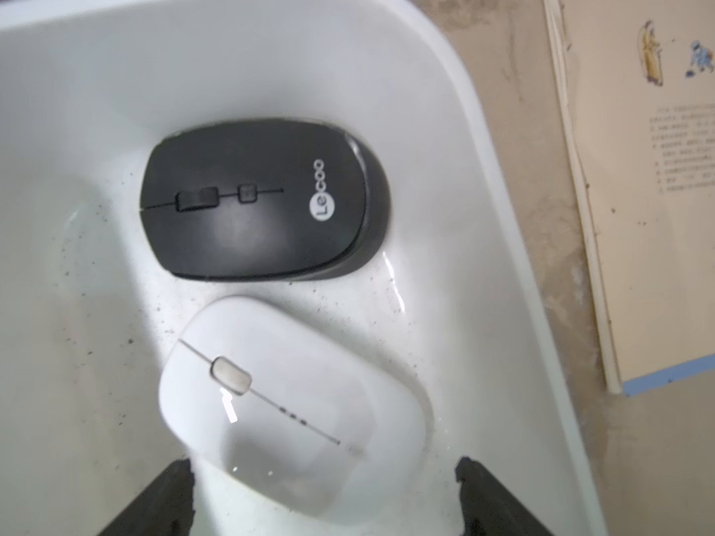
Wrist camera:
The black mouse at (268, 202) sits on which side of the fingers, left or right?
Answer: Should be left.
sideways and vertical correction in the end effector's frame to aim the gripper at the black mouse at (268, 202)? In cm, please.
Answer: The gripper should go 2.3 centimeters to the left and 6.1 centimeters up.
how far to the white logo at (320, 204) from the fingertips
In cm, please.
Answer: Approximately 8.7 centimeters.
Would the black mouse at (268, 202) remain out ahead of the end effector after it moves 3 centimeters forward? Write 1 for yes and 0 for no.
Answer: 1
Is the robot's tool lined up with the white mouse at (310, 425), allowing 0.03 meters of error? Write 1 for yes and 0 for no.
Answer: 1
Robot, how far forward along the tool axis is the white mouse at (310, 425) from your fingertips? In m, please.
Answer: It's 0.030 meters.
